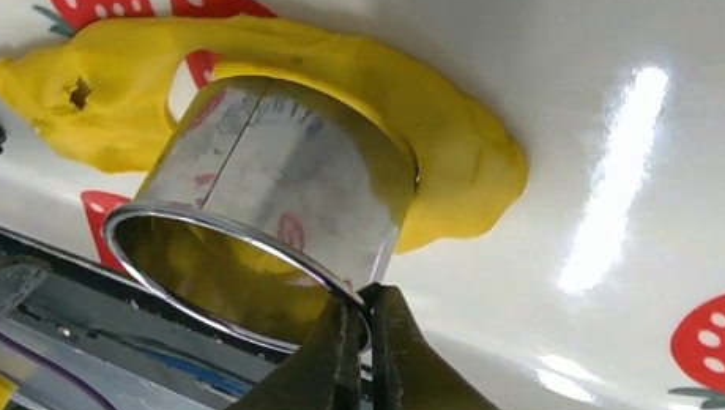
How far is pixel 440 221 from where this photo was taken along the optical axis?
0.17m

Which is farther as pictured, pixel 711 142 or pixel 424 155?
pixel 424 155

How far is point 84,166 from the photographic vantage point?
235 mm

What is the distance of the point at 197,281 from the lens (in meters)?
0.16

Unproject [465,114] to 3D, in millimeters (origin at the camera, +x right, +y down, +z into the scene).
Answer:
(20, -18, 135)

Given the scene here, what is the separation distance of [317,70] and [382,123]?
17mm

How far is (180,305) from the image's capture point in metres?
0.16

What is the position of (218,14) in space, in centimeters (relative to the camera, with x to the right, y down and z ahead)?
(-3.1, -4.1, 14.8)

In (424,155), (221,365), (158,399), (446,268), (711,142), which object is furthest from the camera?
(158,399)

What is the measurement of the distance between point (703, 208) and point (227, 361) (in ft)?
0.90

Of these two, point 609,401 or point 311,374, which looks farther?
point 609,401

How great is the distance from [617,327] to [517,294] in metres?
0.03

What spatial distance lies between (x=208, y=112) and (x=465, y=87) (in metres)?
0.05

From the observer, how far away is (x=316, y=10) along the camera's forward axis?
135 mm

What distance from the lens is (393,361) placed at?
0.315 feet

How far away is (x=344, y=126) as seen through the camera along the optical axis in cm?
13.7

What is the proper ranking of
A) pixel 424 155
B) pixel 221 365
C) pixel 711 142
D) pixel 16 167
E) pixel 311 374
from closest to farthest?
pixel 311 374
pixel 711 142
pixel 424 155
pixel 16 167
pixel 221 365

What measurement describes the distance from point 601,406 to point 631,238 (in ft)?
0.28

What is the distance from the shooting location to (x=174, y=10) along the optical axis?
0.501 feet

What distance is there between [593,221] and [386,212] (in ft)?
0.15

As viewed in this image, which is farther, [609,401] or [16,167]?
[16,167]

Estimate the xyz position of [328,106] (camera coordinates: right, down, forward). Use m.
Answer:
(-0.007, -0.020, 0.137)

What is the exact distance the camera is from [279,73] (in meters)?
0.14
